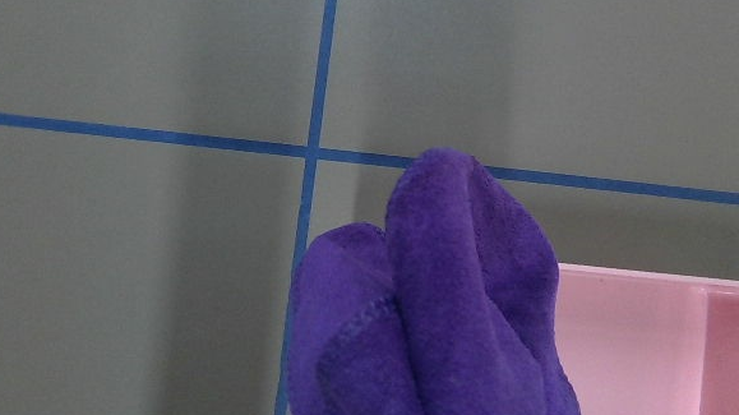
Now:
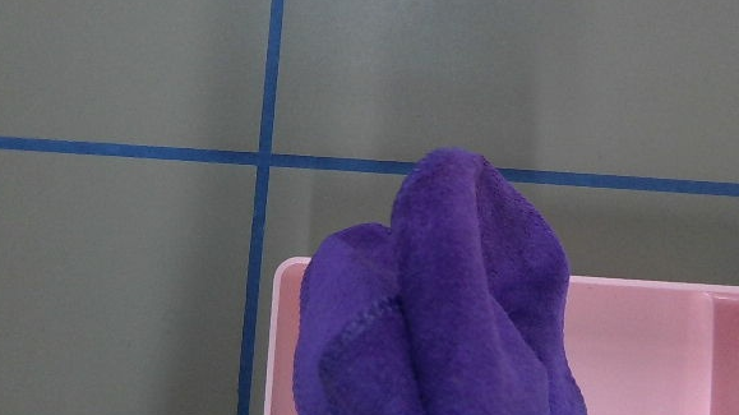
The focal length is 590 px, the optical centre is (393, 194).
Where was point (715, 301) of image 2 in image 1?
[710, 294]
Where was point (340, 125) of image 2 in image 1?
[383, 125]
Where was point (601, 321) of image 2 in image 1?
[611, 311]
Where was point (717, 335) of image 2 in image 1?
[711, 326]
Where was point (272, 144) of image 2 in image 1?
[320, 139]
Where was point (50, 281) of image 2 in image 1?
[105, 258]
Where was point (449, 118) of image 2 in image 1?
[483, 123]
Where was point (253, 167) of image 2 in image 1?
[301, 160]
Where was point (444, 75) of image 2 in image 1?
[480, 84]
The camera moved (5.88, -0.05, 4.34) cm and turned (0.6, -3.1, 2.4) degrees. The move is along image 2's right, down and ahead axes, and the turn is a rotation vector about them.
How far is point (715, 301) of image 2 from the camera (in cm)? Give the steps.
Same point in image 1: (710, 294)
Lens distortion: small
Corrected for the turn = (710, 294) rotated by (-0.6, 3.1, -2.4) degrees = (757, 289)
Parallax in x = 757 - 715 = 42 px
Pixels from centre = 757 - 393 = 364 px
Depth = (focal length * move right - pixels from centre * move ahead) / parallax = (590 * 5.88 - 364 * 4.34) / 42 = (3469.2 - 1579.76) / 42 = 1889.44 / 42 = 45.0 cm
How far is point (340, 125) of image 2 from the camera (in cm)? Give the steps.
Same point in image 1: (383, 125)
Lens distortion: small
Corrected for the turn = (383, 125) rotated by (-0.6, 3.1, -2.4) degrees = (412, 131)
Parallax in x = 412 - 340 = 72 px
Pixels from centre = 412 - 393 = 19 px
Depth = (focal length * move right - pixels from centre * move ahead) / parallax = (590 * 5.88 - 19 * 4.34) / 72 = (3469.2 - 82.46) / 72 = 3386.74 / 72 = 47.0 cm
